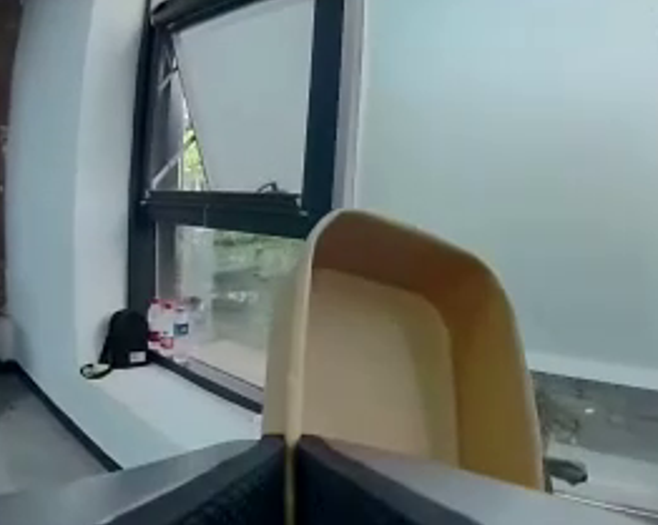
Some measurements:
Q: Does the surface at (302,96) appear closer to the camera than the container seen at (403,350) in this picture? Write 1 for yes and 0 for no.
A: 0
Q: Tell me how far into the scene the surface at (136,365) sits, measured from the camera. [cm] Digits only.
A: 141
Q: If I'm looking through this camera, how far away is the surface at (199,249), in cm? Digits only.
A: 146
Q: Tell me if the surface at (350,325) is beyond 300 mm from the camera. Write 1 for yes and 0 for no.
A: 0
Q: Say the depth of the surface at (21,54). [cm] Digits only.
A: 152
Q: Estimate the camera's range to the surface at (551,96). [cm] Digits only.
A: 78
